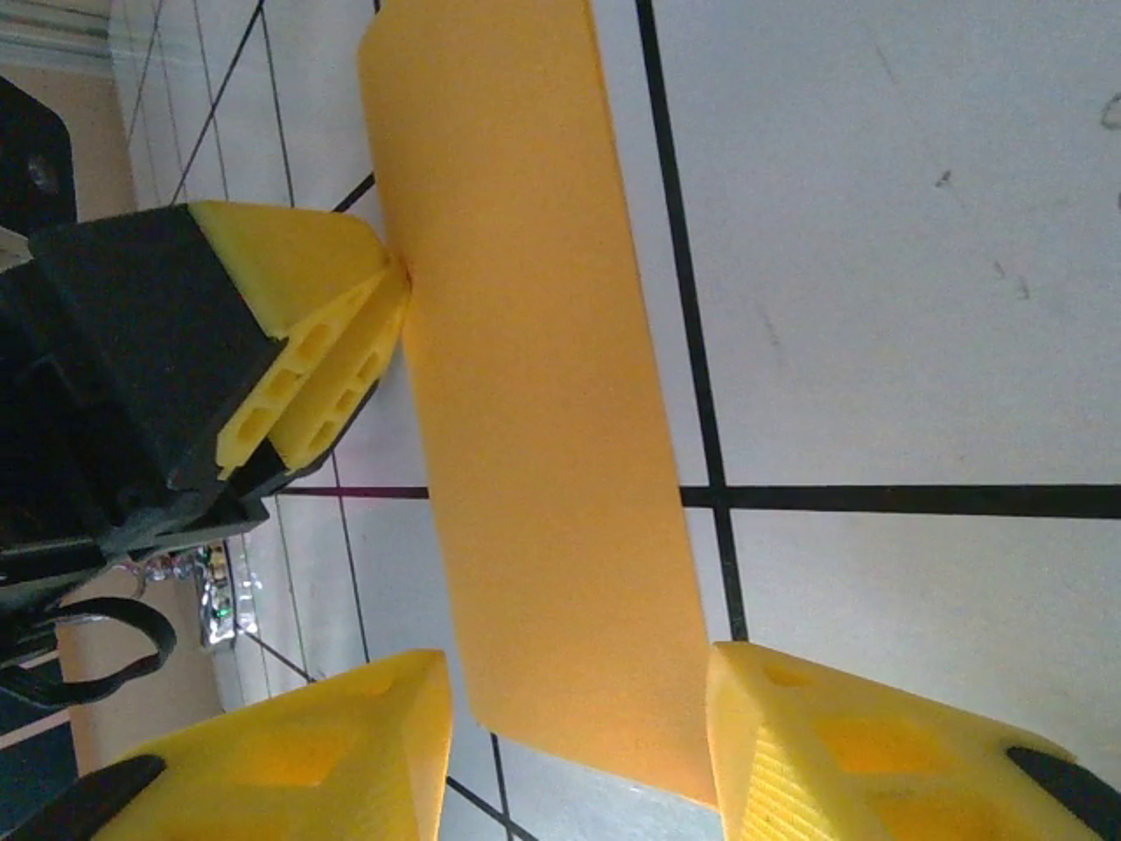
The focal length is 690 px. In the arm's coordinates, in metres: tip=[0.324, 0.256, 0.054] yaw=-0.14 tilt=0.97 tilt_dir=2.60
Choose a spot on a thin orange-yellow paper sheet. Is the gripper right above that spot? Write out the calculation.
Thin orange-yellow paper sheet: at (500, 183)
Going straight down, the gripper lands at: (768, 607)
Error right in the image ≈ -0.073 m
Error up in the image ≈ 0.082 m
Image right, in the arm's axes = (cos(yaw), sin(yaw)) = (cos(-0.14), sin(-0.14)) = (0.990, -0.140)
Image up, in the arm's axes = (-sin(yaw), cos(yaw)) = (0.140, 0.990)
Move = error right × image right + error up × image up = -0.073 × (0.990, -0.140) + 0.082 × (0.140, 0.990) = (-0.061, 0.091) m
Goal = tip + move = (0.324, 0.256) + (-0.061, 0.091) = (0.263, 0.347) m
Distance to move = √((-0.061)² + 0.091²) = 0.110 m
Lined up (within 0.02 m)? 0.110 ≥ 0.02, so no
